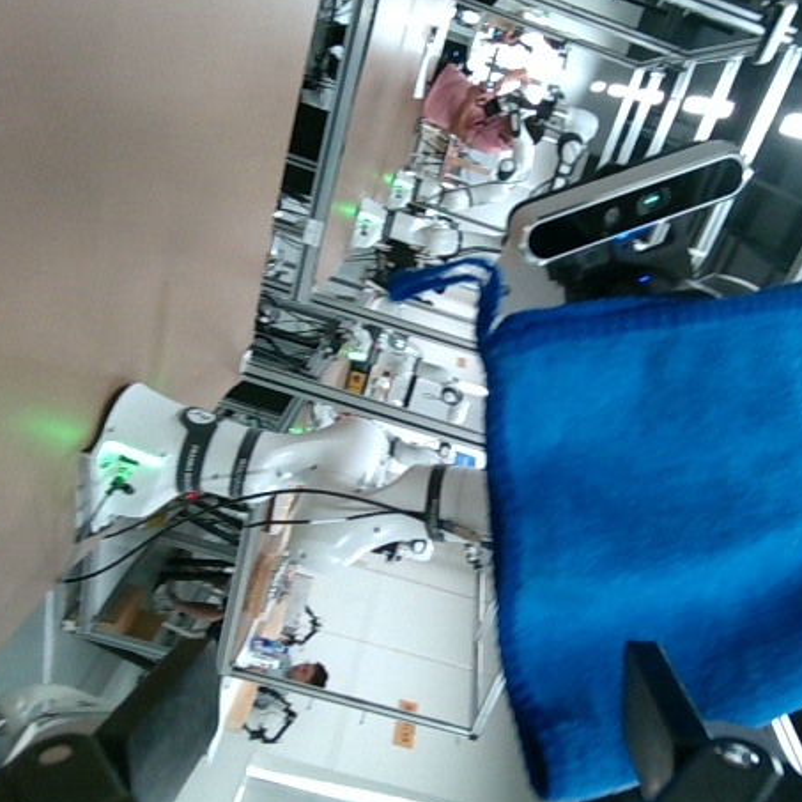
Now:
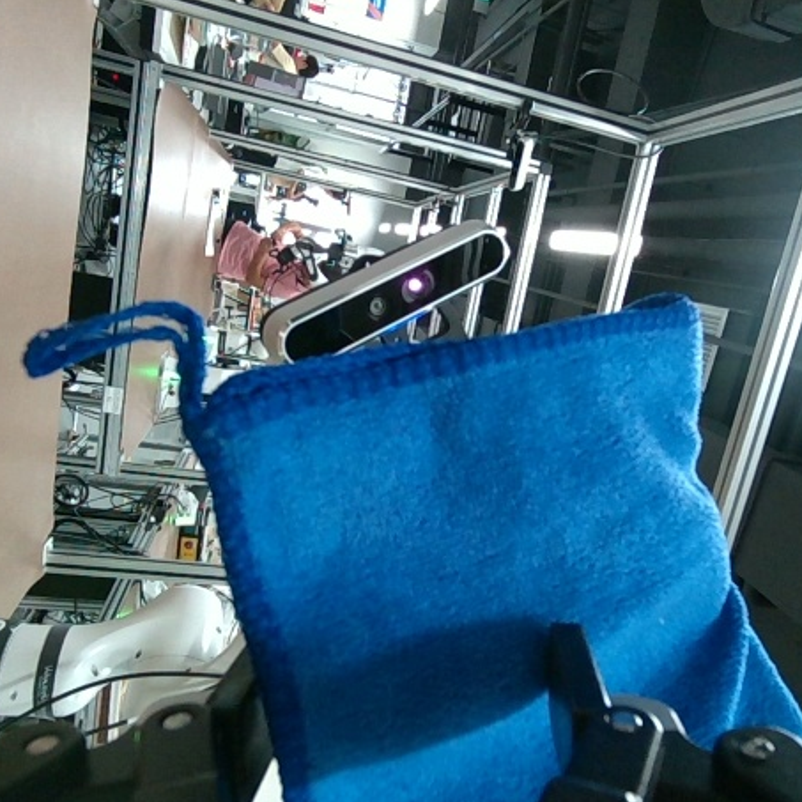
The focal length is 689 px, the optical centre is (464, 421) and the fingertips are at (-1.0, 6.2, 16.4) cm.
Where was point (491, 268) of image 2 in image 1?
[726, 192]
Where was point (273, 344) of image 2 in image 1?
[516, 236]
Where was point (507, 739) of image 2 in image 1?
[654, 604]
